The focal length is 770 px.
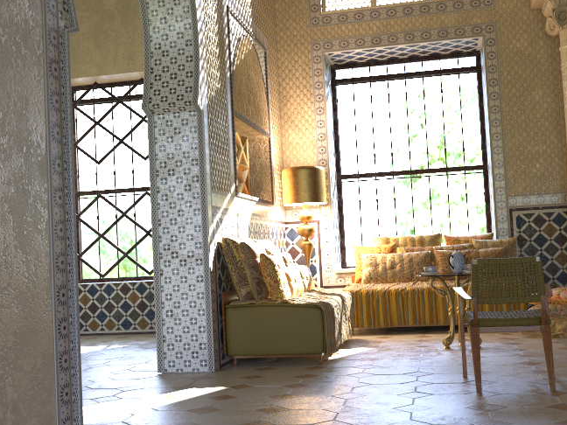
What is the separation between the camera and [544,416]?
5909 millimetres

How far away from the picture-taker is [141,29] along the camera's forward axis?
1480 cm

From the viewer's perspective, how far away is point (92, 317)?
14.7 m

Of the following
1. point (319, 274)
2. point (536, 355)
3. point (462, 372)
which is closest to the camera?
point (462, 372)

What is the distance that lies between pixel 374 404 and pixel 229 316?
3124 millimetres

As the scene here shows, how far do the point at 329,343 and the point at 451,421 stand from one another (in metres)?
3.49

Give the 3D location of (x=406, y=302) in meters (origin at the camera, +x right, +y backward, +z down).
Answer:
(1.94, -12.27, 1.42)

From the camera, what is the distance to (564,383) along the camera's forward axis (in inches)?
286

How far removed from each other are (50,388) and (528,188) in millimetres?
9961

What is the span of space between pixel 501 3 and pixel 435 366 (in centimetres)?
753

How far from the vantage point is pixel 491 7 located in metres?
13.5

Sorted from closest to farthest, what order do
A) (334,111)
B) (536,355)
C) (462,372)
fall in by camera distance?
(462,372), (536,355), (334,111)

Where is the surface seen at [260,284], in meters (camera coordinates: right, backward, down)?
(-0.29, -9.61, 0.90)

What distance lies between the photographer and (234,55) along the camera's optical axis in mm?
11035

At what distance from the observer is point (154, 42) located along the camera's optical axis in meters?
9.38

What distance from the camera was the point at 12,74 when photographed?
511 centimetres

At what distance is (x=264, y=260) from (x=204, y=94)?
85.0 inches

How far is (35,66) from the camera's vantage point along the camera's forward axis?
17.8 ft

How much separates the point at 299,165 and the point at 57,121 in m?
8.63

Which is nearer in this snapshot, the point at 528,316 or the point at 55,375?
the point at 55,375

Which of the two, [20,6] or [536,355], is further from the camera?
[536,355]

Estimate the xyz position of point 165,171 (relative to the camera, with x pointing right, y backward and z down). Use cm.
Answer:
(-141, -929, -49)

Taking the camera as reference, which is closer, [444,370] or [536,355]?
[444,370]
